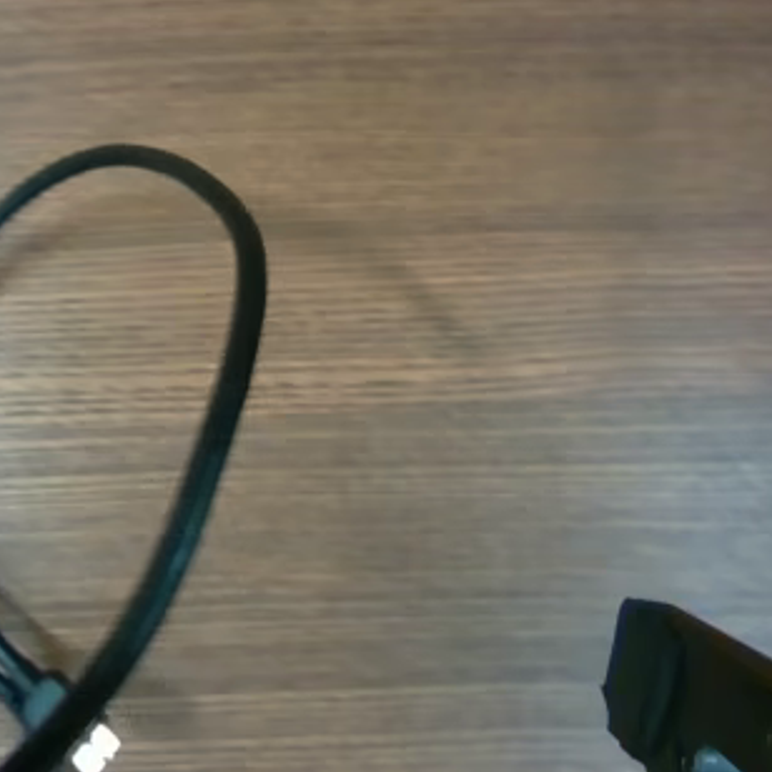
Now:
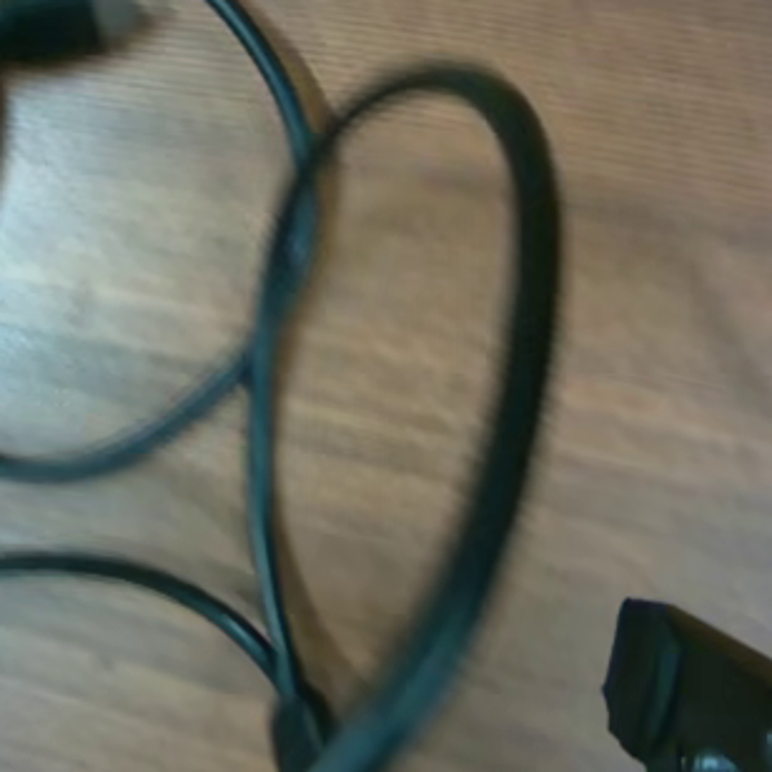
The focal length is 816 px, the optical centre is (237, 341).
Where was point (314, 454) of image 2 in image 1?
out of view
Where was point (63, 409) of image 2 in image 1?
out of view
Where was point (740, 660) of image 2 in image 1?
on the gripper
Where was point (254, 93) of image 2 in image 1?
out of view
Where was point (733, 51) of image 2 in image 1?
[197, 109]
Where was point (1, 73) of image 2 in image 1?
out of view
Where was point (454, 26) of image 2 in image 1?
out of view
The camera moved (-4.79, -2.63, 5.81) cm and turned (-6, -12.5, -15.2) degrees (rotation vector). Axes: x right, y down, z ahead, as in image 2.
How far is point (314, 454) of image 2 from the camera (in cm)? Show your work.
Same point in image 1: out of view, so can't triangulate
Estimated depth ≈ 19.8 cm
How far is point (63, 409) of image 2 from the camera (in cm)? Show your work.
Same point in image 1: out of view, so can't triangulate
Estimated depth ≈ 20.9 cm
